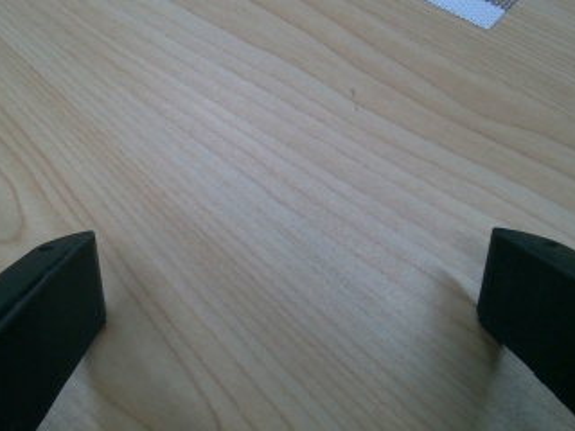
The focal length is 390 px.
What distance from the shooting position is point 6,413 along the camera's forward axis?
0.05 m

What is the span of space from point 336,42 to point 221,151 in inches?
2.38

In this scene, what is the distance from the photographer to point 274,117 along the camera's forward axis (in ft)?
0.40

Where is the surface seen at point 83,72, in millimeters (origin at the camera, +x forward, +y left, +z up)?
(124, 68, 47)

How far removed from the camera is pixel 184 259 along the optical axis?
98 millimetres

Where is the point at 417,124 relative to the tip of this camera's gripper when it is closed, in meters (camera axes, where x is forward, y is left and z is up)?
(0.010, -0.039, 0.034)

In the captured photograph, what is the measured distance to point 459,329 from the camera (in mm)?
95

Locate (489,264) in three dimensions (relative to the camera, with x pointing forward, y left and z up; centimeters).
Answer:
(8.3, -4.1, -1.0)

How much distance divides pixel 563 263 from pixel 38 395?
87mm

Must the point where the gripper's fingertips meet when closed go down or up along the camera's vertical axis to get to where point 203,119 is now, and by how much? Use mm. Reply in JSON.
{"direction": "up", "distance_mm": 36}

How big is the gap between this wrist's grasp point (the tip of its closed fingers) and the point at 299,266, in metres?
0.01

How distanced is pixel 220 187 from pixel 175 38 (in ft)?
0.21

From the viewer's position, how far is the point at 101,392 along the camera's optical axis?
83 millimetres

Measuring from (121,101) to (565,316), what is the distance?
12.3 centimetres

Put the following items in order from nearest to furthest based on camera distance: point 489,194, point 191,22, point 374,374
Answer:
point 374,374 → point 489,194 → point 191,22

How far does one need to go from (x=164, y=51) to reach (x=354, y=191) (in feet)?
0.27

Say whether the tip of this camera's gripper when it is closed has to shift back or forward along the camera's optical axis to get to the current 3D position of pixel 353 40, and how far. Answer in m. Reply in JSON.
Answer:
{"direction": "forward", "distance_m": 0.026}

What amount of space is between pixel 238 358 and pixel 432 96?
10.0cm

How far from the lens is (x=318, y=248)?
4.02 inches

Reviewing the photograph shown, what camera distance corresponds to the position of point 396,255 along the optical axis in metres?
0.10

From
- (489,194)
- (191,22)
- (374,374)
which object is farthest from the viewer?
(191,22)

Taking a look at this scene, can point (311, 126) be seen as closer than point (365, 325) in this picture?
No

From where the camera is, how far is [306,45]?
5.35 inches

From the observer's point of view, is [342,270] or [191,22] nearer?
[342,270]

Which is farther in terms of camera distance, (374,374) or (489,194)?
(489,194)

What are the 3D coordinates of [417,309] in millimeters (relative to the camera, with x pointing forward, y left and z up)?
(97, -31, -23)

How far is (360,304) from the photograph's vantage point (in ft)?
0.32
